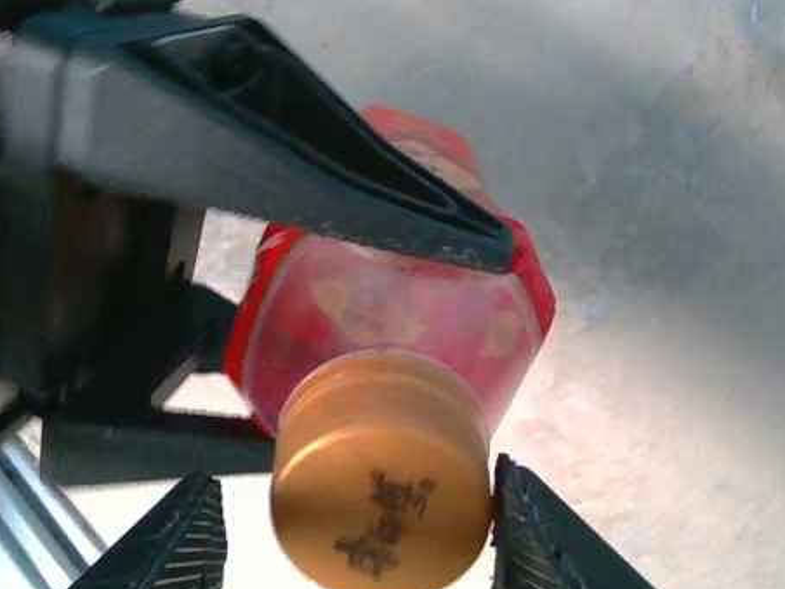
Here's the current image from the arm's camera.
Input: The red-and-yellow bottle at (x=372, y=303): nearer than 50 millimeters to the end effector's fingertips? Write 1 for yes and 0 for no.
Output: 1
